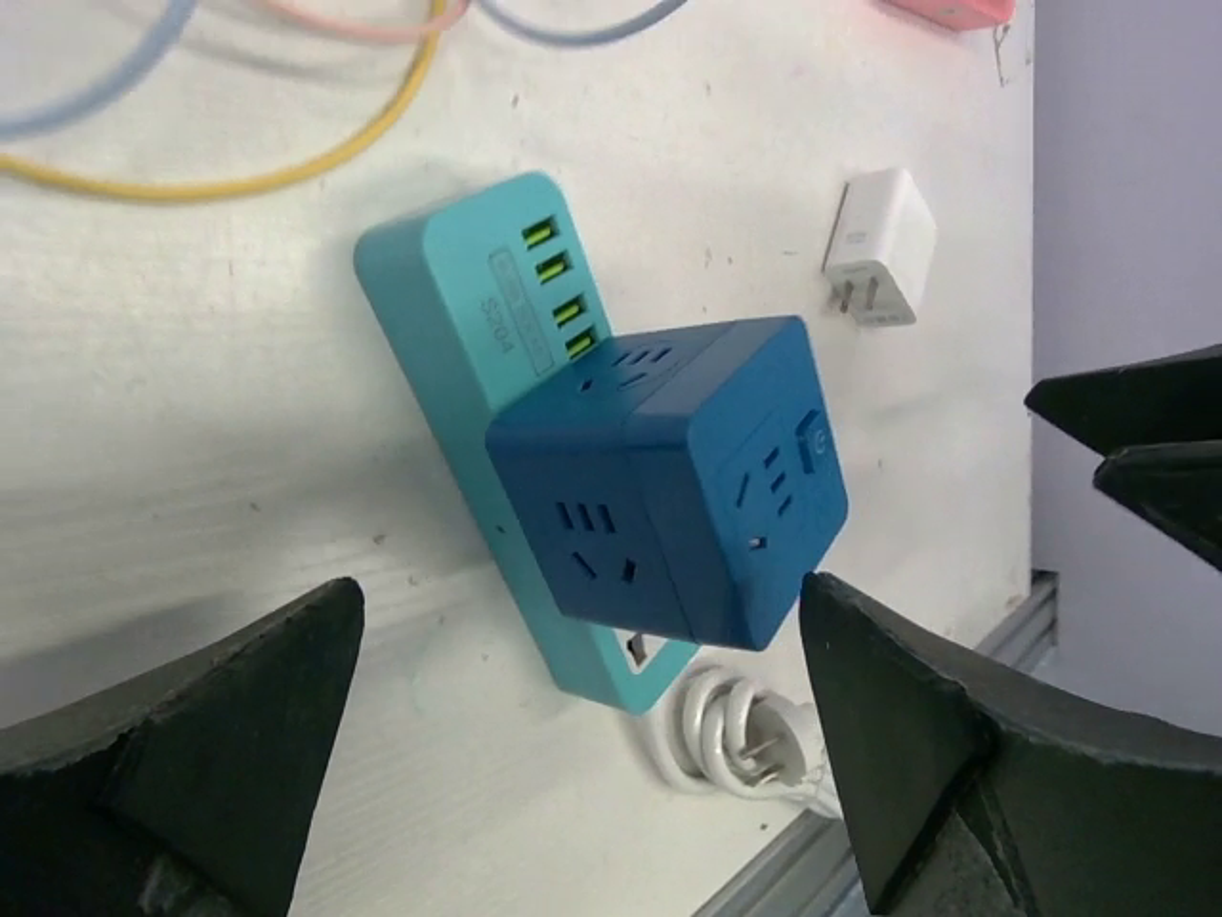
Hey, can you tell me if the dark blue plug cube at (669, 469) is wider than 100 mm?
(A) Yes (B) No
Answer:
B
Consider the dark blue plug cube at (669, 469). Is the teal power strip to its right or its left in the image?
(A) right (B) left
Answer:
B
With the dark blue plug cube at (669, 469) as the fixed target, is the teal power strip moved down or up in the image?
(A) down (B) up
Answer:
A
